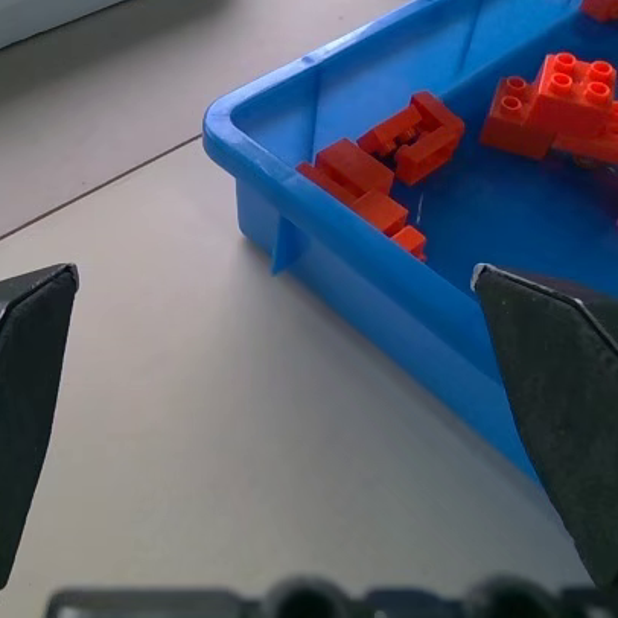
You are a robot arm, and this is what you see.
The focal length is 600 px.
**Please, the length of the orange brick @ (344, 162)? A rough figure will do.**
31 mm.

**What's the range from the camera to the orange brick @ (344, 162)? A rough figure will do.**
242 mm.

